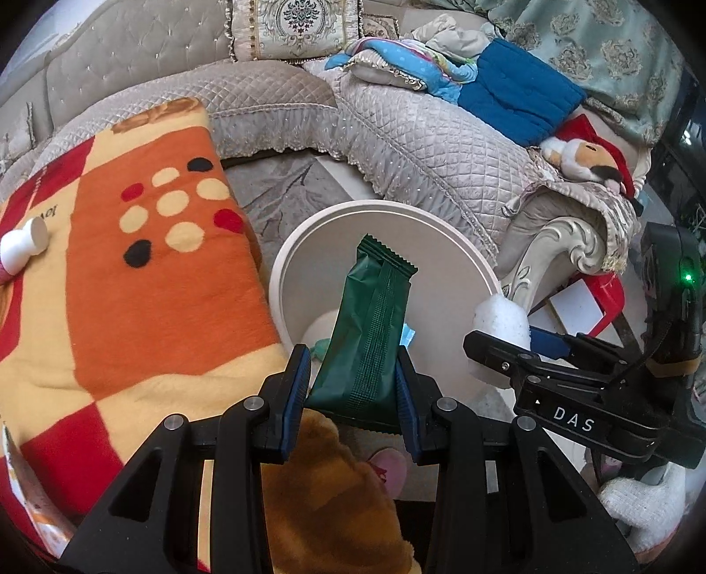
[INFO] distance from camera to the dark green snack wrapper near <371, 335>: 112 mm.
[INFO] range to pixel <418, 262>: 386 mm.
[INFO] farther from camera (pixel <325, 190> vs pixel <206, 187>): Pixel <325, 190>.
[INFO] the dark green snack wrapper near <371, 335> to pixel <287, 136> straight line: 1091 mm.
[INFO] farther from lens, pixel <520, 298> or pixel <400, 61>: Pixel <400, 61>.
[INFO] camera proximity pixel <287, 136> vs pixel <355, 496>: Pixel <355, 496>.
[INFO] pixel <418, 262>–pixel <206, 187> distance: 294 mm.
